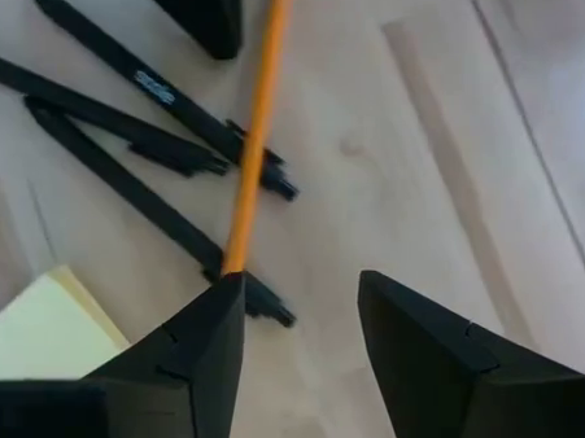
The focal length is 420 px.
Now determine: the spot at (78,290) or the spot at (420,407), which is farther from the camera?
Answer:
The spot at (78,290)
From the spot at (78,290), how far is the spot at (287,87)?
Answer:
About 12.1 cm
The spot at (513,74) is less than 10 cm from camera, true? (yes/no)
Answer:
No
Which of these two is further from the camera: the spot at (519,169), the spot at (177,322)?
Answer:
The spot at (519,169)
